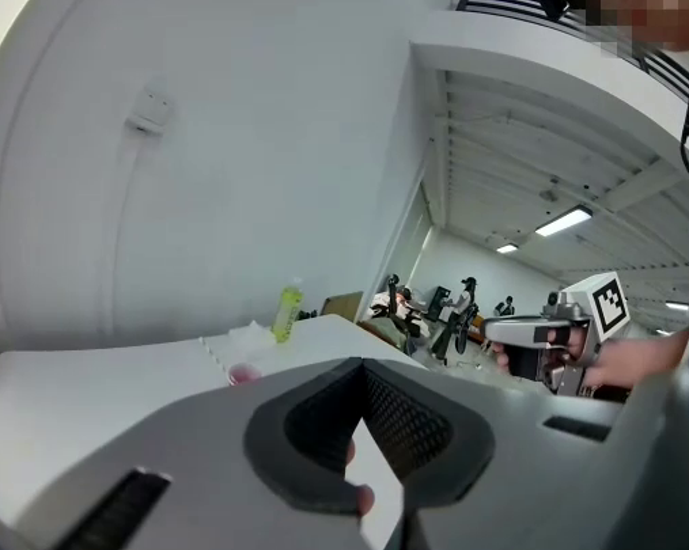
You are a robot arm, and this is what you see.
Tell me how far it is between point x=360, y=295 and point x=396, y=158. Report lengths in feet.
Answer:
3.9
What's the camera's distance to point x=381, y=148 in feet?
Answer:
3.5
distance point x=315, y=167 and point x=404, y=120
Report lengths in feet.
Answer:
2.9
Which is closer: point x=404, y=120, point x=500, y=139?
Answer:
point x=404, y=120
point x=360, y=295 or point x=315, y=167 nearer to camera
Answer:
point x=315, y=167
Is point x=396, y=158 out past 2 ft from the camera? Answer yes or no.
Answer:
Yes
